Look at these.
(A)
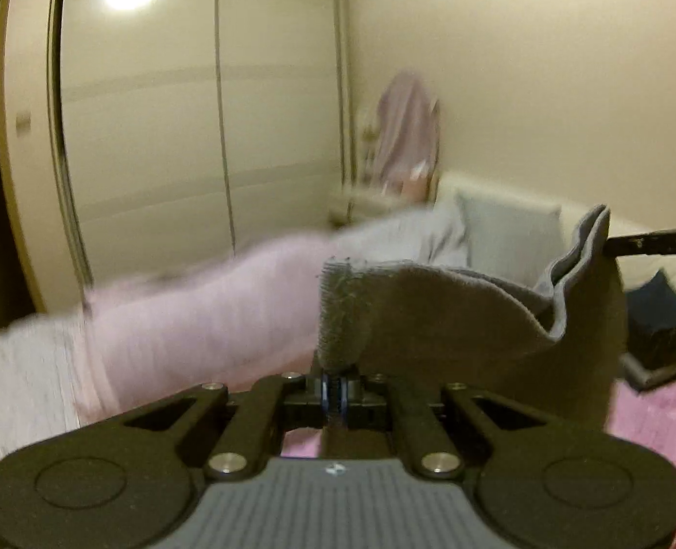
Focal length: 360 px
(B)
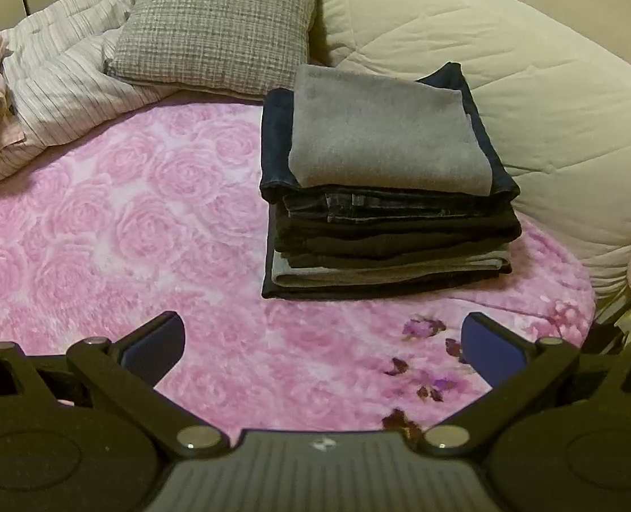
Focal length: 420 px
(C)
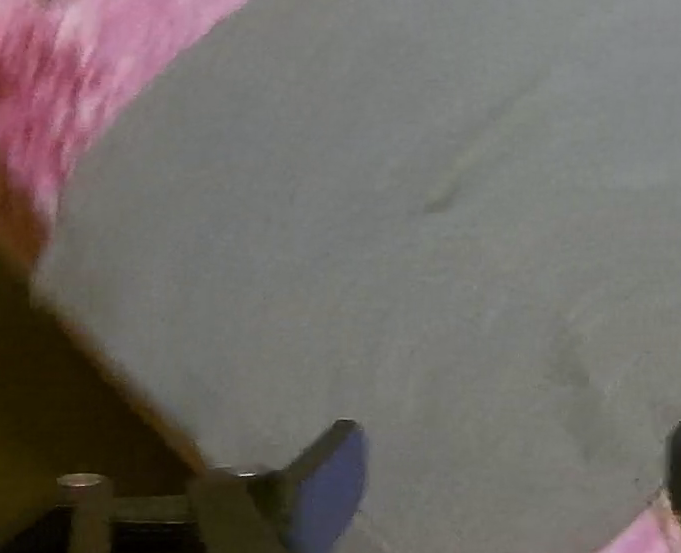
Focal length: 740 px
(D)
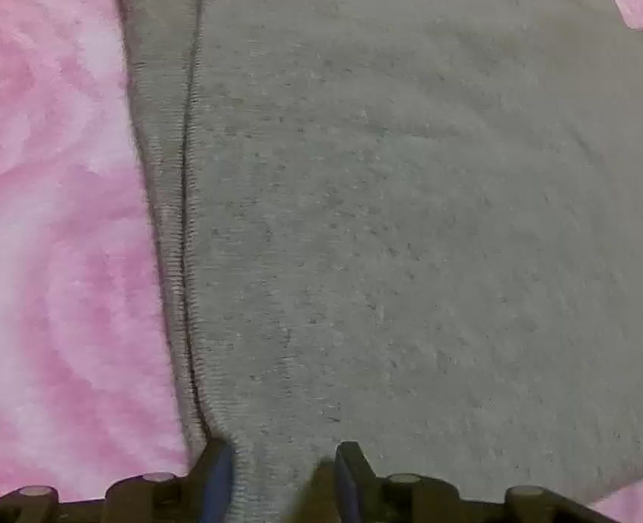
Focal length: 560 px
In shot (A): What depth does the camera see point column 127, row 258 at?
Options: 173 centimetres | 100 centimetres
173 centimetres
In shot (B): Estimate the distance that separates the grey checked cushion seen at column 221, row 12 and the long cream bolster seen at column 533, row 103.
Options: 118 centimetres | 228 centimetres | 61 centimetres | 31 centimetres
61 centimetres
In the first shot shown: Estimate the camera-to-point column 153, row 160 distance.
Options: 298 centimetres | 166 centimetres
166 centimetres
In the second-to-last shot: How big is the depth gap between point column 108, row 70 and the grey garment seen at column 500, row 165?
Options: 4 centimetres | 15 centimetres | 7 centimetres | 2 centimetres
7 centimetres
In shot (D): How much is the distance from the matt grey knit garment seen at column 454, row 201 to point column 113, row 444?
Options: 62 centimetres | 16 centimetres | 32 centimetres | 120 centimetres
16 centimetres
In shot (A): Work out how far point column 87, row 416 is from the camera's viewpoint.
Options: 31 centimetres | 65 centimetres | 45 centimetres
45 centimetres
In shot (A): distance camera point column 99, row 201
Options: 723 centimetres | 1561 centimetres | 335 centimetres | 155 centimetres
155 centimetres
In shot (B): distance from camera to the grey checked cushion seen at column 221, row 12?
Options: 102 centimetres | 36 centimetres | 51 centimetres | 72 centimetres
72 centimetres
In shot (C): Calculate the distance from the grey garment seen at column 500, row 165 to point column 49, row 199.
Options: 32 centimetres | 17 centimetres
32 centimetres
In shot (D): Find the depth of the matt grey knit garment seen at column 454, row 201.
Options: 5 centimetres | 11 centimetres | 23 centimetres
23 centimetres
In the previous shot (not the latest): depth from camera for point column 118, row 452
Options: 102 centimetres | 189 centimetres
102 centimetres
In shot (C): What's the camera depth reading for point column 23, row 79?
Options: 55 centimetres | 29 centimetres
55 centimetres
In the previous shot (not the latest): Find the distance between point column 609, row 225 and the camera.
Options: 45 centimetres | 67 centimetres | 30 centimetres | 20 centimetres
45 centimetres
